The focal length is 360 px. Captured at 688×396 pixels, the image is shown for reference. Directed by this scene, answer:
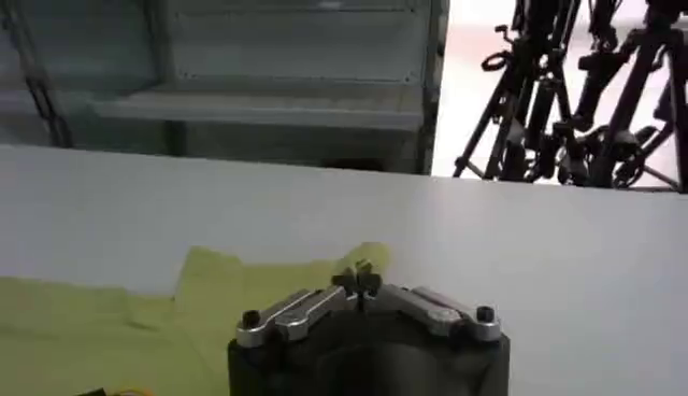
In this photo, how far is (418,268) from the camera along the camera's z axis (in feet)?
0.832

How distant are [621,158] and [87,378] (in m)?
1.136

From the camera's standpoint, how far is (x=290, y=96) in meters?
1.000

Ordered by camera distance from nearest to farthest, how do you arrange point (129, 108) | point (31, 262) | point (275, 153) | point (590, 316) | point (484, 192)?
point (590, 316) < point (31, 262) < point (484, 192) < point (129, 108) < point (275, 153)

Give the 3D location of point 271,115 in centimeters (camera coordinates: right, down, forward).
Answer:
(-19.2, -22.2, 88.8)

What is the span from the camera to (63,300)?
0.747 ft

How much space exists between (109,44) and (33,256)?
1015mm

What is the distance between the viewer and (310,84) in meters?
1.115

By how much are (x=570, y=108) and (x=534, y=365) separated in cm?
91.2

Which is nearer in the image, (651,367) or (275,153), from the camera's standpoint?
(651,367)

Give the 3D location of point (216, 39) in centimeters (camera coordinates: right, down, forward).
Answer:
(-44.2, -55.4, 118.6)

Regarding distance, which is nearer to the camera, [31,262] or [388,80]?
[31,262]

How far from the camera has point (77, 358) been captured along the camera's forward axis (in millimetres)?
191

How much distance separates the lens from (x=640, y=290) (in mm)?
234

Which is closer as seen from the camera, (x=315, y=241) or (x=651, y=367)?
(x=651, y=367)

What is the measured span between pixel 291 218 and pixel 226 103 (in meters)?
0.754

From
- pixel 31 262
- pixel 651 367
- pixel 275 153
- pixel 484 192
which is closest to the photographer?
pixel 651 367

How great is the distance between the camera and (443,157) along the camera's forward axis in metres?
1.239

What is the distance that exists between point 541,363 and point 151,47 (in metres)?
1.397

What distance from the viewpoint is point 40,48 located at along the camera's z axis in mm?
845

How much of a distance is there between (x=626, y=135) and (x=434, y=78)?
0.586 metres

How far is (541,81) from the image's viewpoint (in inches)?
30.04

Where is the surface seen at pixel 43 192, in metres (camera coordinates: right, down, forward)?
(-0.315, -0.013, 0.364)
